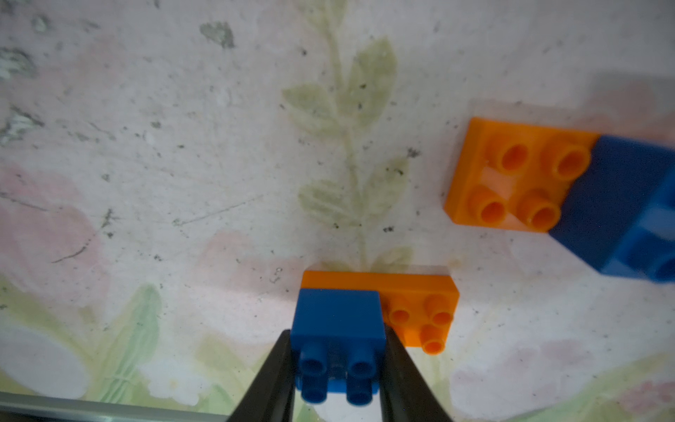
[INFO] the small blue brick seen at x=608, y=224 separation from fingertips (millimetres): 91
[INFO] the orange brick seen at x=521, y=164 left-right relation to gripper: right
